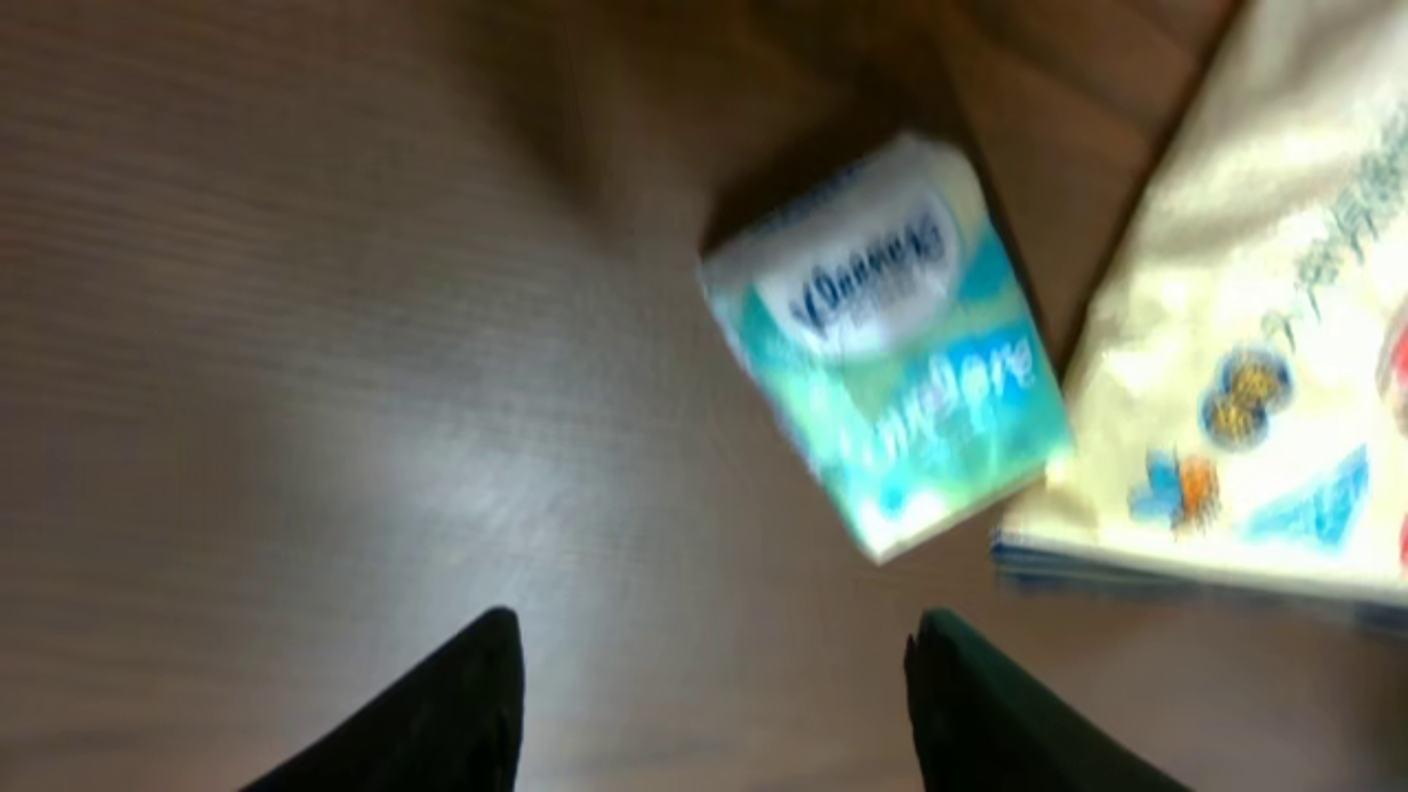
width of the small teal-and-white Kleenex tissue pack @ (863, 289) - 50 millimetres
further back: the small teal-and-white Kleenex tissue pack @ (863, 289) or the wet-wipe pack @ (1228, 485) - The wet-wipe pack
